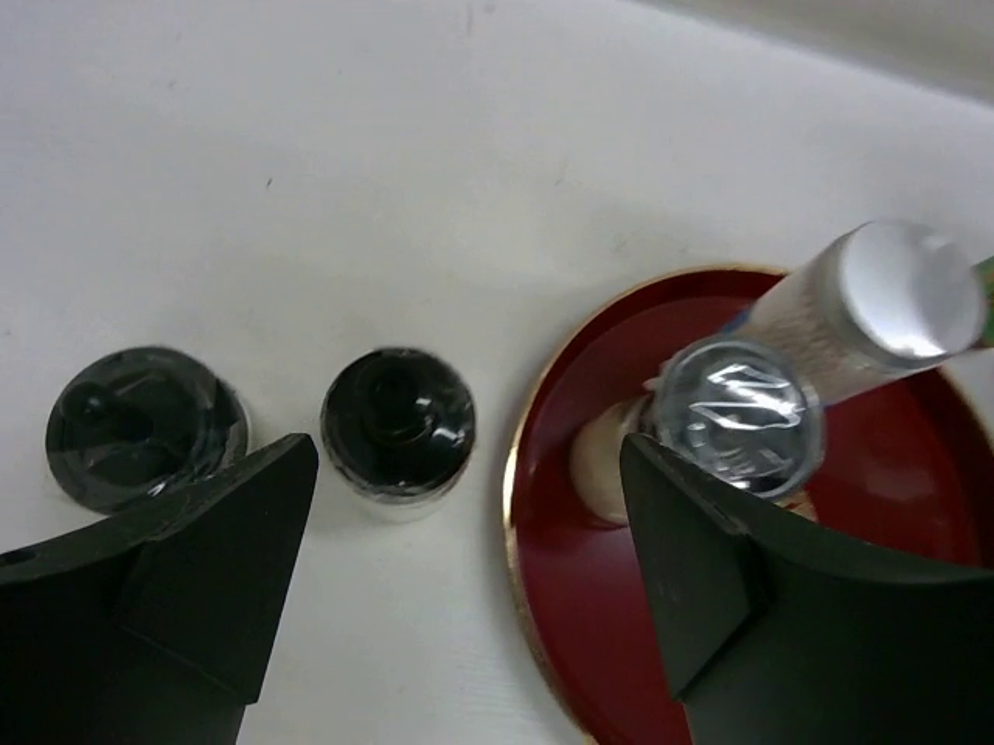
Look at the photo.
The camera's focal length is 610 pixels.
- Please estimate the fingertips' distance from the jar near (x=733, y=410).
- ~11.3 cm
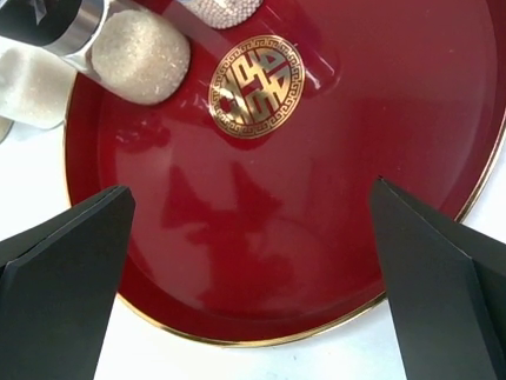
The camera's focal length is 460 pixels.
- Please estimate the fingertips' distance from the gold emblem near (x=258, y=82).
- ~15.4 cm
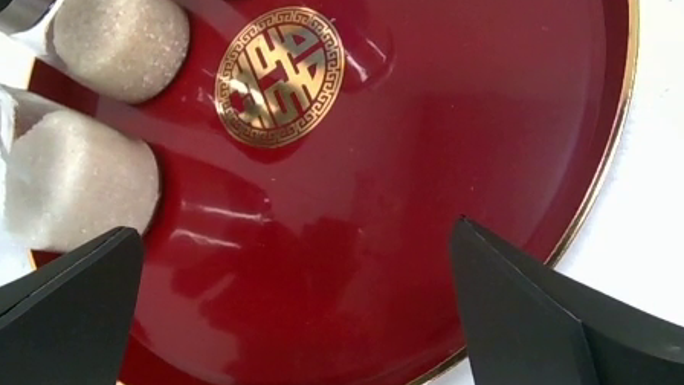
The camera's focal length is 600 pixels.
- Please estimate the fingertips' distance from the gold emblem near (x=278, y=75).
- ~14.5 cm
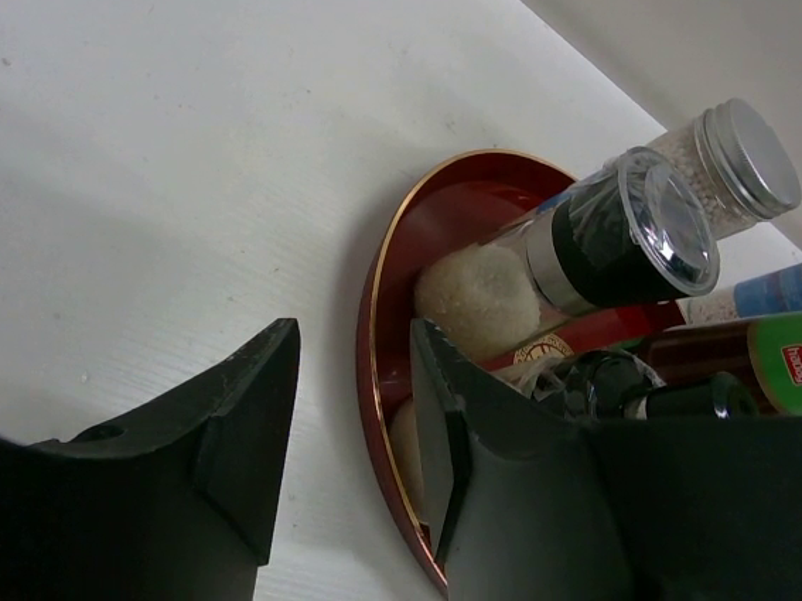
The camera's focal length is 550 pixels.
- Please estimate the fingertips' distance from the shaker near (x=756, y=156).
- ~20.4 cm
